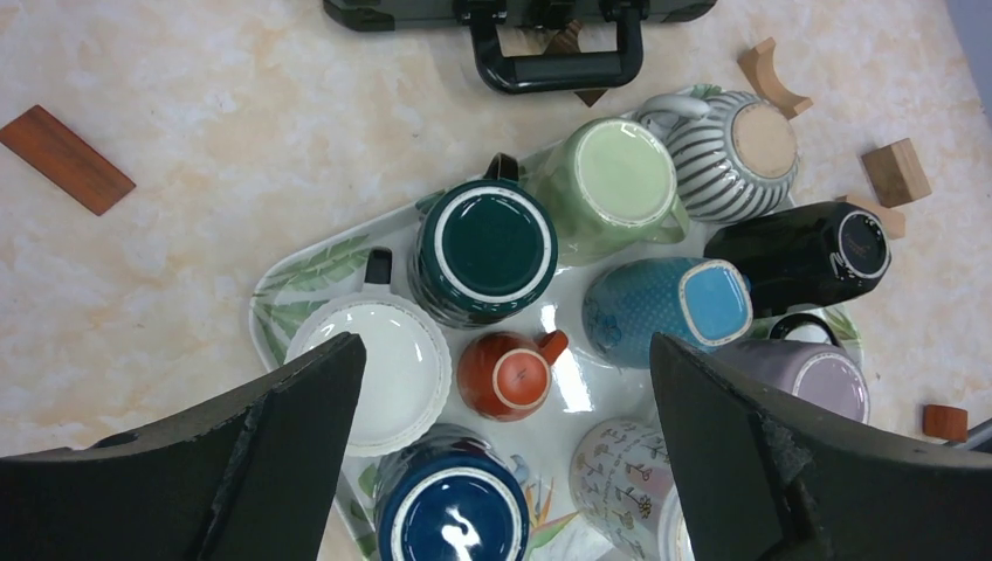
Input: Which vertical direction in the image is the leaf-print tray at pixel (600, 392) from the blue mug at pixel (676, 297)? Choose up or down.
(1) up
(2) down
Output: (2)
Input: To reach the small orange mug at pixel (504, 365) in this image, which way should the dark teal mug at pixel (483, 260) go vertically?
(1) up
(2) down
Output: (2)
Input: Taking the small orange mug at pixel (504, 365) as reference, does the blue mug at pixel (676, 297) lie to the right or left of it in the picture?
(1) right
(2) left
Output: (1)
